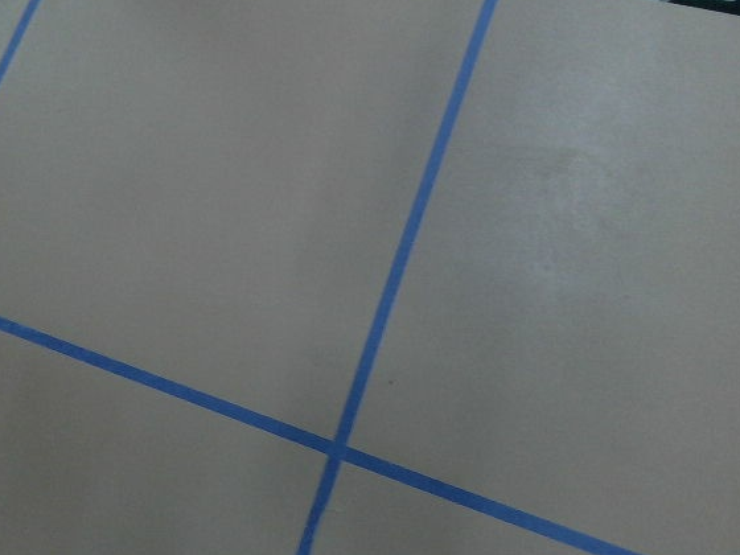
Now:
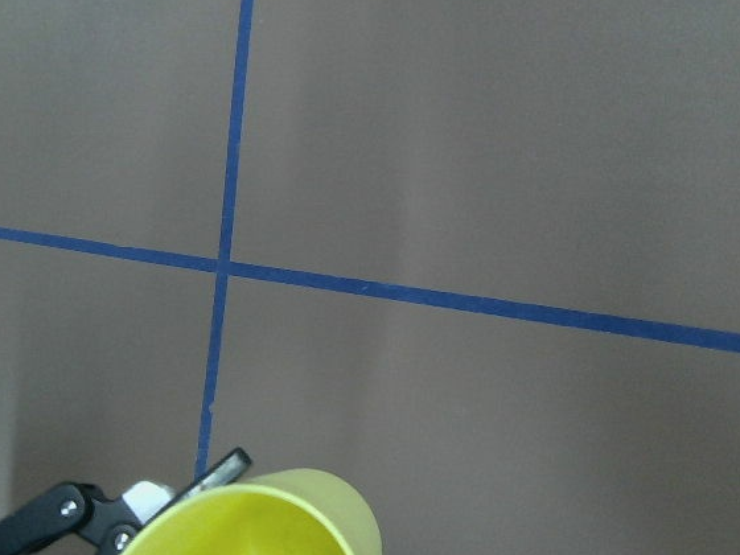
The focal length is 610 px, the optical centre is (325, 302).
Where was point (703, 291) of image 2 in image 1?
[223, 372]
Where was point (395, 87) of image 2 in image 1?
[72, 185]
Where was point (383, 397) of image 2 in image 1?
out of view
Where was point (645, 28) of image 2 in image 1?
[231, 191]
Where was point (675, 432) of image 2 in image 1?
[183, 472]
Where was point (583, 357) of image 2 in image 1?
[138, 406]
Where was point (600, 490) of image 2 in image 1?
[123, 513]
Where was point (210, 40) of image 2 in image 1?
out of view
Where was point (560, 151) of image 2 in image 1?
[163, 257]
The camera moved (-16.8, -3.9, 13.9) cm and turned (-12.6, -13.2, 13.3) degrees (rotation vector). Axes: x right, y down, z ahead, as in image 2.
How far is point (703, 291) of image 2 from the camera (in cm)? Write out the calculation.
Same point in image 1: (223, 372)
Lens distortion: small
Corrected for the turn = (223, 372) rotated by (12.6, 13.2, -13.3) degrees = (367, 243)
Shift in x = 367 - 703 = -336 px
Pixels from centre = 367 - 325 = 42 px
Depth = (focal length * move right - pixels from centre * move ahead) / shift = (610 * (-16.8) - 42 * 13.9) / (-336) = (-10248 - 583.8) / (-336) = -10831.8 / (-336) = 32.2 cm
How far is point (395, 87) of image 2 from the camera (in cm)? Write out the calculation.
Same point in image 1: (72, 185)
Lens distortion: small
Corrected for the turn = (72, 185) rotated by (12.6, 13.2, -13.3) degrees = (180, 99)
Shift in x = 180 - 395 = -215 px
Pixels from centre = 180 - 325 = -145 px
Depth = (focal length * move right - pixels from centre * move ahead) / shift = (610 * (-16.8) - (-145) * 13.9) / (-215) = (-10248 - (-2015.5)) / (-215) = -8232.5 / (-215) = 38.3 cm
